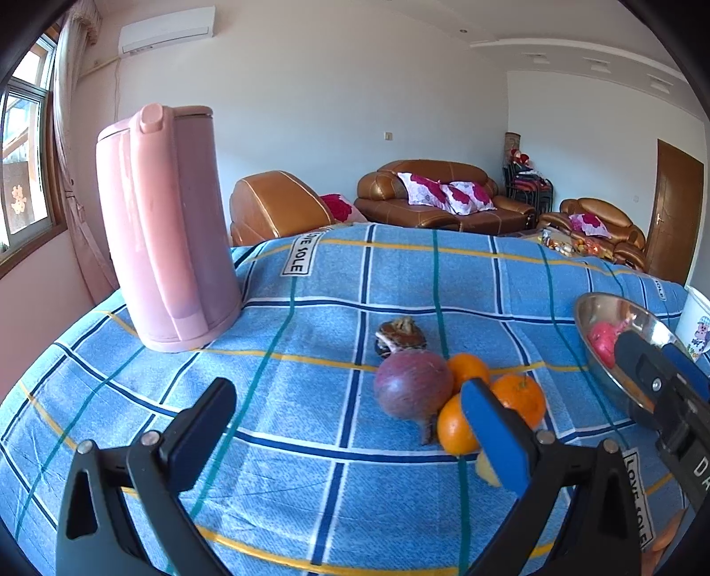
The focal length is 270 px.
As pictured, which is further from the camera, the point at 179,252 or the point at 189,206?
the point at 189,206

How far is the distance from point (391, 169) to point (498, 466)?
277.0cm

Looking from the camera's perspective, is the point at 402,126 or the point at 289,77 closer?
the point at 289,77

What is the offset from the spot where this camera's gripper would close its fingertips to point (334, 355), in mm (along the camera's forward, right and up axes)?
(101, -11, -11)

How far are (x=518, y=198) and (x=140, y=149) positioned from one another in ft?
13.907

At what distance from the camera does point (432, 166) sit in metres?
2.580

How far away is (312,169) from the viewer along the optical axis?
7.357 feet

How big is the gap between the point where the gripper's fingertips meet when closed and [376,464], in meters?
0.070

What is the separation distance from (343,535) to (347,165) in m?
2.702

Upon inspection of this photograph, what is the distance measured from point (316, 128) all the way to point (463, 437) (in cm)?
256.9

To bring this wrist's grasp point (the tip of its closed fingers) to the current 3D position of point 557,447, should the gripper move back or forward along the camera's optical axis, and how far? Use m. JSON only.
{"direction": "back", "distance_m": 0.075}

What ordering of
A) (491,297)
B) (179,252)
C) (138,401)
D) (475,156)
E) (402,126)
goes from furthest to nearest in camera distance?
(475,156) → (402,126) → (491,297) → (138,401) → (179,252)

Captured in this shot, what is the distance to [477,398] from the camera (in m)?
0.093

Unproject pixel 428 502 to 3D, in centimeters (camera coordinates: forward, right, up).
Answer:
(12.1, 4.7, -11.5)

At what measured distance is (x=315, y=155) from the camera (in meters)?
2.191

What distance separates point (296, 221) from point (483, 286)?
0.938 meters

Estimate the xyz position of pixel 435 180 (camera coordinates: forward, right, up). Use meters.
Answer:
(2.545, 0.928, 1.296)

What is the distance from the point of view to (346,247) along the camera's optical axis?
311 millimetres

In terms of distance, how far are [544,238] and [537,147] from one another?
117.60 inches

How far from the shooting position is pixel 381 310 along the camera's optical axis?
0.279 m

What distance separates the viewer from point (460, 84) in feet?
8.114

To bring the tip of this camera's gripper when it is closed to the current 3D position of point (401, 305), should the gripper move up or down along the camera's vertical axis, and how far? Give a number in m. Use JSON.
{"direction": "up", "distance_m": 0.032}

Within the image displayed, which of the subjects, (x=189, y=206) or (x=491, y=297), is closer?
(x=189, y=206)

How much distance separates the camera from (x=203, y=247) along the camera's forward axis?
21.9 centimetres

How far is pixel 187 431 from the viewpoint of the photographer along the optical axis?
0.221 ft

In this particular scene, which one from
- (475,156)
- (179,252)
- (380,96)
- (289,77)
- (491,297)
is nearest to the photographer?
(179,252)

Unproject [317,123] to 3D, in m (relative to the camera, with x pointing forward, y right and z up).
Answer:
(2.051, -0.269, 1.621)
